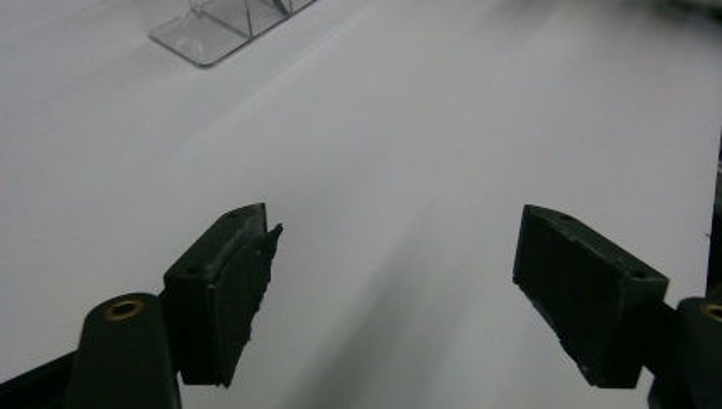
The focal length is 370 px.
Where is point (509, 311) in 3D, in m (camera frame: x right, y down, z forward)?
(0.069, 0.050, 0.172)

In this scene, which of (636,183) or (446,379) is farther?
(636,183)

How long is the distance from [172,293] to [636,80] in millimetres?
342

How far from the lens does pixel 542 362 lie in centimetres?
16.0

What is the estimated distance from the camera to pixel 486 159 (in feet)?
0.727

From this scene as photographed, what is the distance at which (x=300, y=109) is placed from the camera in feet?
0.748

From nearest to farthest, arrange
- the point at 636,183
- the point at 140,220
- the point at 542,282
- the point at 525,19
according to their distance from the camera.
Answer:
1. the point at 542,282
2. the point at 140,220
3. the point at 636,183
4. the point at 525,19

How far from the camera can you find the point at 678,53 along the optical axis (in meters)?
0.306

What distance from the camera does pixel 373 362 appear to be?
15.4 cm

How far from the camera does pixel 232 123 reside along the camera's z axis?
0.710 feet

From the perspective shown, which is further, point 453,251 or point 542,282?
point 453,251

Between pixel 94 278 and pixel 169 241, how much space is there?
3.3cm

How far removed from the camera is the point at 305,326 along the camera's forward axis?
0.159 metres

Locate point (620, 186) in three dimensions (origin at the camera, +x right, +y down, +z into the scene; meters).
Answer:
(0.156, -0.011, 0.221)

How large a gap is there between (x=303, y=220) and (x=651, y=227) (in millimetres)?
193

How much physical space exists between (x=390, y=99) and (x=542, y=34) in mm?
158

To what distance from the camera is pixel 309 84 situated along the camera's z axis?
241 millimetres
